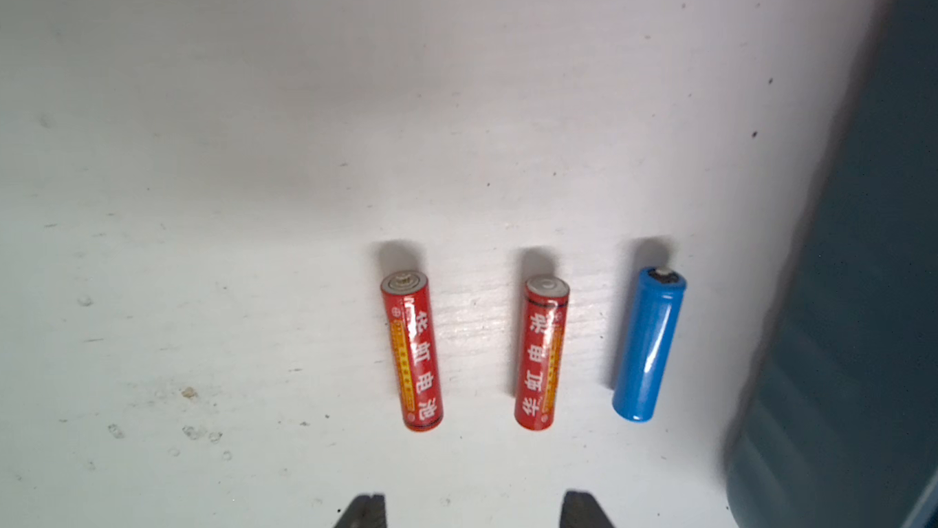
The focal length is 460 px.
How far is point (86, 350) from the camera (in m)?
0.13
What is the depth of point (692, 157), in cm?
13.0
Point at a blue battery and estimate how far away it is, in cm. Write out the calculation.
Position in the image: (648, 344)
Opposite edges: (627, 419), (666, 267)
Span in pixels = sqrt((666 - 627)^2 + (419 - 267)^2) = 157 px
True span: about 5.0 cm
Depth = focal length * true span / span in pixels = 460 * 5.0 / 157 = 14.6 cm
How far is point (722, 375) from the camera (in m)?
0.17
